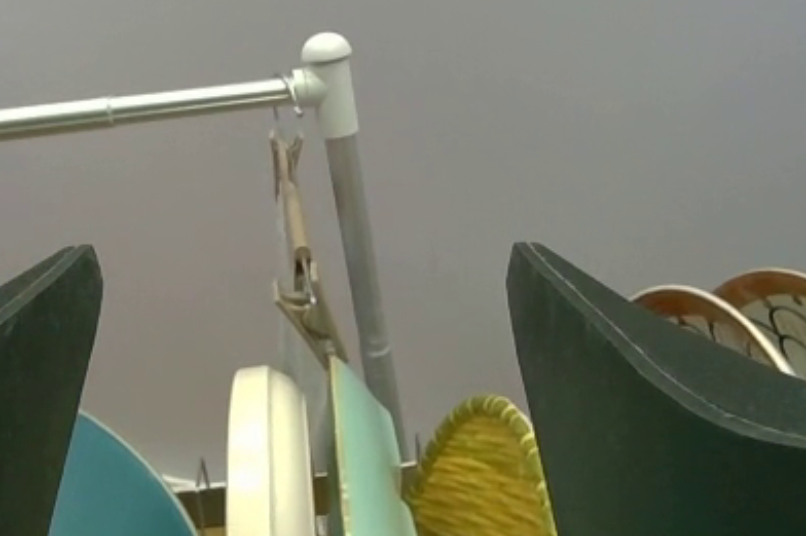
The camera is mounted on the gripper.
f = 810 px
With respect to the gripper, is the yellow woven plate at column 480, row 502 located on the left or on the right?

Right

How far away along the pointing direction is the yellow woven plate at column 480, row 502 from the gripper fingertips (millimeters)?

Roughly 29 mm

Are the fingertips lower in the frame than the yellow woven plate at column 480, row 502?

No

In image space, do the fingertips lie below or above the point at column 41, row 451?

Above

